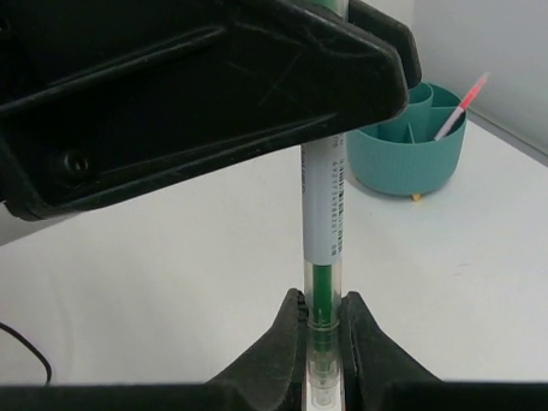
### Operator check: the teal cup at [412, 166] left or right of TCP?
Right.

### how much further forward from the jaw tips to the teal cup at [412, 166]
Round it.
Roughly 34 centimeters.

